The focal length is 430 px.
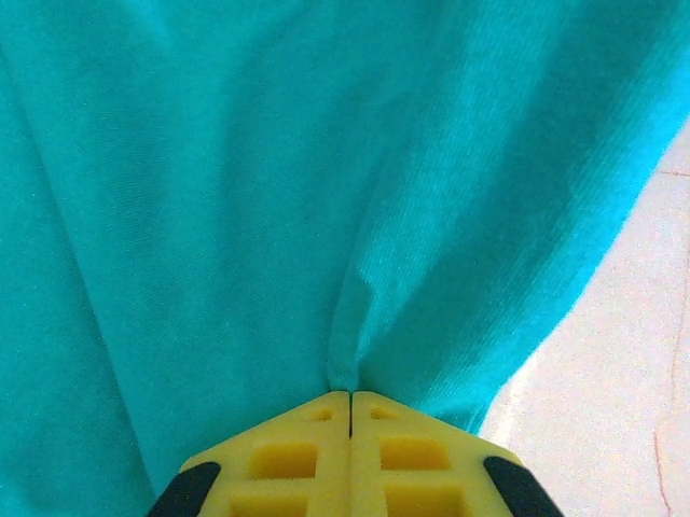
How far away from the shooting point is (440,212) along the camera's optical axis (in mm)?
83

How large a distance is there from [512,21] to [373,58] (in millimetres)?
50

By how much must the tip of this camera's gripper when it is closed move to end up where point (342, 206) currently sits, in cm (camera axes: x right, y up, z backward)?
(-0.2, 4.7, -0.7)

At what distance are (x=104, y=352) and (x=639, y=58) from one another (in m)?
0.115

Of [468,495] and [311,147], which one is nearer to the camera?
[468,495]

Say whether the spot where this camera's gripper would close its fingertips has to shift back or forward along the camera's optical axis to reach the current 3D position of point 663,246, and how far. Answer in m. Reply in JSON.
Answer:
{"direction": "forward", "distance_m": 0.027}

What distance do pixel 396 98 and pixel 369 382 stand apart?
0.234 ft

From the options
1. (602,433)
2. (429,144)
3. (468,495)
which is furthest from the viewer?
(602,433)

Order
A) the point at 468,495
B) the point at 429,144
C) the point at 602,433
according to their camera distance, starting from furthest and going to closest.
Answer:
1. the point at 602,433
2. the point at 429,144
3. the point at 468,495

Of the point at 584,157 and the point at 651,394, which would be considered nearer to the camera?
the point at 584,157

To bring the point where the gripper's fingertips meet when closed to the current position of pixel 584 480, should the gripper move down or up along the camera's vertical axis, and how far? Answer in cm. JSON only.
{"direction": "down", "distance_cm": 1.9}

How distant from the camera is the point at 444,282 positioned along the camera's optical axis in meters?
0.085

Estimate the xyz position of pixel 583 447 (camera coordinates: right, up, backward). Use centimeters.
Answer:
(5.8, -4.6, -10.3)

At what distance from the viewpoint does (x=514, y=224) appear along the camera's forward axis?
0.078 m

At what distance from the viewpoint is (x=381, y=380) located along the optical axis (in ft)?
0.291

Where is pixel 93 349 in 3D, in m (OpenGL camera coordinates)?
(-0.055, -0.020, -0.092)

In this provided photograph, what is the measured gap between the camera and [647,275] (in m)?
0.118

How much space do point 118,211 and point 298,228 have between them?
0.136 feet

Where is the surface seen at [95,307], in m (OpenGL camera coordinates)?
(-0.055, -0.011, -0.093)

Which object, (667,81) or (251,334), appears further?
(251,334)

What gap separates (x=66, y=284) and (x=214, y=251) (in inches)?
1.32

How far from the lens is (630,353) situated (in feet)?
0.363

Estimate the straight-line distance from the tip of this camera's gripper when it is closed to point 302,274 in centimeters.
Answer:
3.3

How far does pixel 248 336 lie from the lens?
0.306 feet

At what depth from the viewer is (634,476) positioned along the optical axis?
0.102 m

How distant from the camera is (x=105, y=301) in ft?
0.305

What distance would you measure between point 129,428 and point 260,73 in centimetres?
9.1
